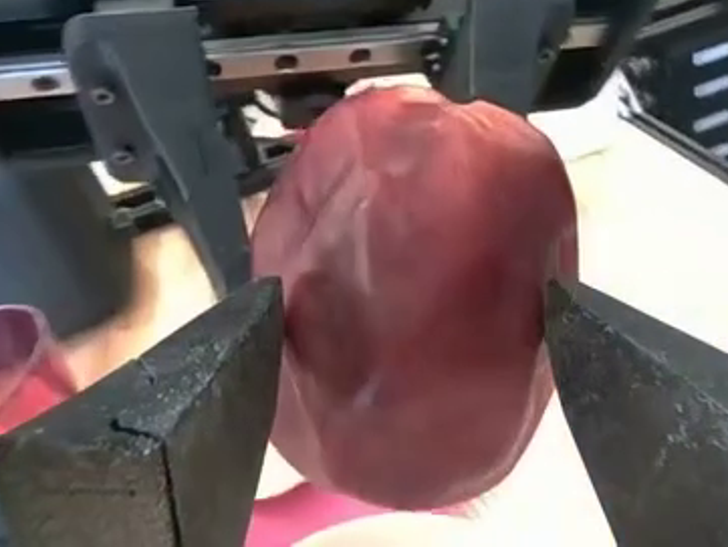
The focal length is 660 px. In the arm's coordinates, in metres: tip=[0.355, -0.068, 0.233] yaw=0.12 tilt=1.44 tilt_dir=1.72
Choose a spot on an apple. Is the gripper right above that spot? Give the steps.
Apple: at (412, 285)
Going straight down, the gripper lands at: (417, 303)
Gap right in the picture ≈ 0.000 m
Gap up in the picture ≈ -0.003 m
Picture right, in the arm's axes = (cos(yaw), sin(yaw)) = (cos(0.12), sin(0.12)) = (0.993, 0.120)
Picture up, in the arm's axes = (-sin(yaw), cos(yaw)) = (-0.120, 0.993)
Move = gap right × picture right + gap up × picture up = 0.000 × (0.993, 0.120) + (-0.003) × (-0.120, 0.993) = (0.000, -0.003) m
Target = tip + move = (0.355, -0.068) + (0.000, -0.003) = (0.355, -0.071) m
Length of the move = √(0.000² + (-0.003)²) = 0.003 m
Lined up (within 0.02 m)? 0.003 < 0.02, so yes
